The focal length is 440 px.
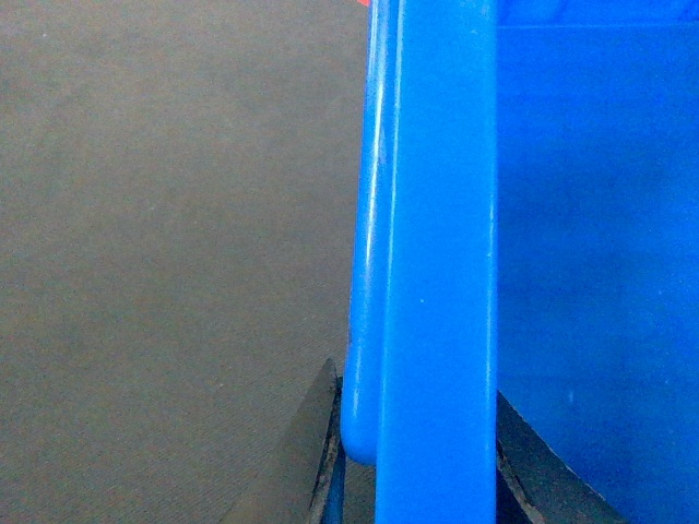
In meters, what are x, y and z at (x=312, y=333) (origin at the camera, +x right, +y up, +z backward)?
(-0.037, -0.049, -0.349)

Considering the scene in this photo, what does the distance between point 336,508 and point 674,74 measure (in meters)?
0.263

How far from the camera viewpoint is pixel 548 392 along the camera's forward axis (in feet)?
0.674

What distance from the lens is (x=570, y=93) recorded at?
23.4 centimetres

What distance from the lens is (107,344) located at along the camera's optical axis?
35.2 centimetres

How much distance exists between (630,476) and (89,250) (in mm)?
450

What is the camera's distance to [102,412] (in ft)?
1.040

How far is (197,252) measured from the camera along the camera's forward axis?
408 mm

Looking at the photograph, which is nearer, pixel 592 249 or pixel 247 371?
pixel 592 249

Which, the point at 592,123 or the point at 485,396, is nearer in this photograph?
the point at 485,396

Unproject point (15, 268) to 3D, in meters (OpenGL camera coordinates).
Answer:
(-0.318, 0.004, -0.406)

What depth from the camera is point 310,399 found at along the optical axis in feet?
0.287

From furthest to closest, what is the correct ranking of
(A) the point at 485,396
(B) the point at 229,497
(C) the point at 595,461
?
(B) the point at 229,497 → (C) the point at 595,461 → (A) the point at 485,396

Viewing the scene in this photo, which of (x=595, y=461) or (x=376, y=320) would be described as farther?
(x=595, y=461)

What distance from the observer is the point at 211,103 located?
0.540m

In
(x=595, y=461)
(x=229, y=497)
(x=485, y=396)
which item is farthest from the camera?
(x=229, y=497)

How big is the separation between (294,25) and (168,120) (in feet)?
0.762

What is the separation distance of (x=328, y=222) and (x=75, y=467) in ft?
0.879

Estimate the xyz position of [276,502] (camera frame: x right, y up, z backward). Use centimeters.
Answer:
(-1.1, -3.2, -6.0)

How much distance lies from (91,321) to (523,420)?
0.382 metres

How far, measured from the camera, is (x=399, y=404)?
0.062 m

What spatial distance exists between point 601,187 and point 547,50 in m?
0.076

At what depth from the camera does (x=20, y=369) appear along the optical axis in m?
0.340
